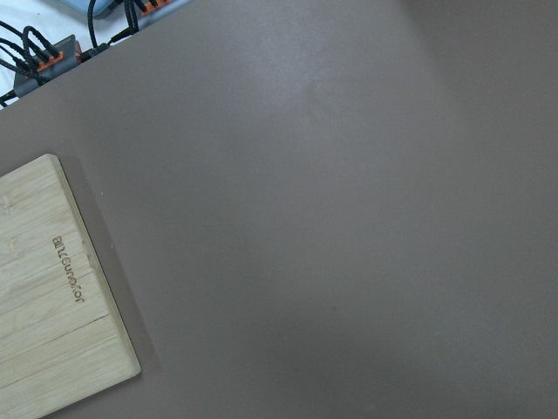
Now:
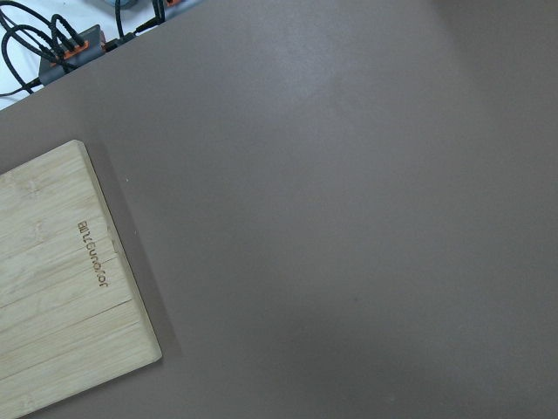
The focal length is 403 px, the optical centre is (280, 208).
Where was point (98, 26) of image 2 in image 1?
[73, 36]
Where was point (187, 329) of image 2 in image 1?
[166, 342]
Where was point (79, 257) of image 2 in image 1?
[55, 272]
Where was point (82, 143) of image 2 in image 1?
[55, 157]
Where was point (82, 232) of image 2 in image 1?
[57, 247]
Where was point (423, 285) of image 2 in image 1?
[401, 292]
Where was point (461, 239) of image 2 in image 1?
[437, 245]
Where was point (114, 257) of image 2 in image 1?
[90, 271]
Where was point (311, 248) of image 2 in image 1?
[289, 257]
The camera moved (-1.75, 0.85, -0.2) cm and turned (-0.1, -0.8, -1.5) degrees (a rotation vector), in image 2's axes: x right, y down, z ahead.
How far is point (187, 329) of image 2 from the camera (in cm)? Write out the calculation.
Same point in image 1: (166, 342)
Lens distortion: small
With the camera's turn undone = (166, 342) rotated by (0.1, 0.8, 1.5) degrees = (169, 338)
Parallax in x = 169 - 187 = -18 px
Pixels from centre = 169 - 280 = -111 px
Depth = (focal length * move right - pixels from centre * move ahead) / parallax = (403 * (-1.75) - (-111) * (-0.2)) / (-18) = (-705.25 - 22.2) / (-18) = -727.45 / (-18) = 40.4 cm
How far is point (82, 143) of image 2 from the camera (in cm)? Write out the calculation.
Same point in image 1: (55, 157)
Lens distortion: small
With the camera's turn undone = (55, 157) rotated by (0.1, 0.8, 1.5) degrees = (64, 151)
Parallax in x = 64 - 82 = -18 px
Pixels from centre = 64 - 280 = -216 px
Depth = (focal length * move right - pixels from centre * move ahead) / parallax = (403 * (-1.75) - (-216) * (-0.2)) / (-18) = (-705.25 - 43.2) / (-18) = -748.45 / (-18) = 41.6 cm
